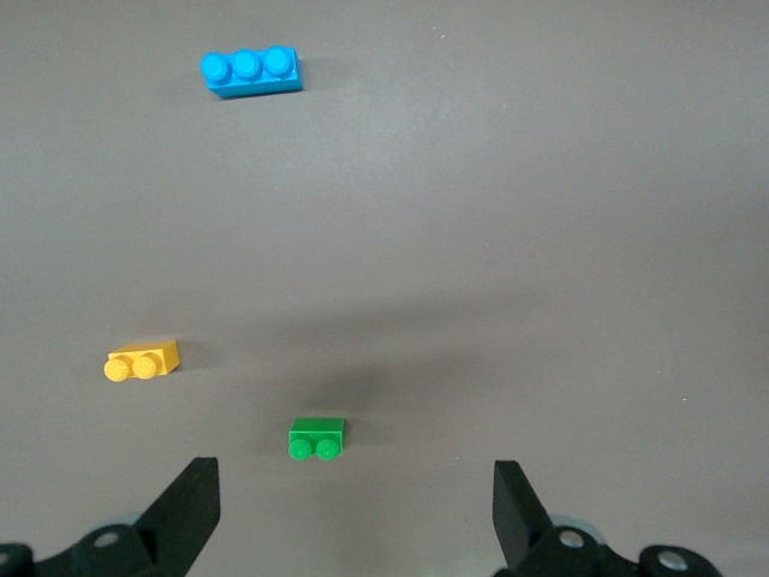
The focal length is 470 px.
<question>If the block at x=246, y=72 swapped spots with whatever lies at the centre of the frame, would the centre item head right or left? Answer in JSON.</question>
<answer>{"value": "left"}</answer>
<question>To approach the green two-stud brick at x=310, y=435 from its side facing toward the gripper, should you come in from the left or right, in the camera's view? Answer in JSON.</question>
<answer>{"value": "right"}</answer>
